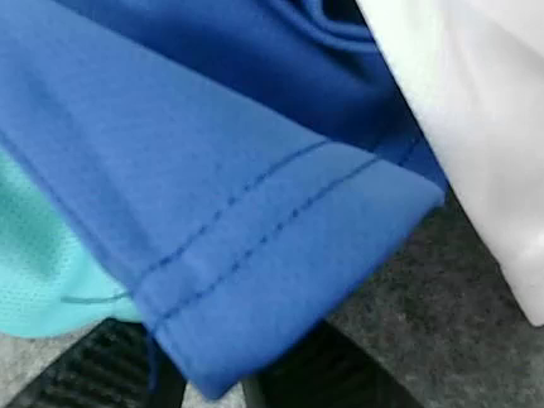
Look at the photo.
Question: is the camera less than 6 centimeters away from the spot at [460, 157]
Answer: no

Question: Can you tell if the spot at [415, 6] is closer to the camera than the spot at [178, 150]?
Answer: no

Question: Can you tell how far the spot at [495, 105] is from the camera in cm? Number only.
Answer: 11.5

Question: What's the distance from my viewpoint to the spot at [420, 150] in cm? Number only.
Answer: 12.3

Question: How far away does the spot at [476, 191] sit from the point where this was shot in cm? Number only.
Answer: 11.7

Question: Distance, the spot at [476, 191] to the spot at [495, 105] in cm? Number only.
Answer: 1.7

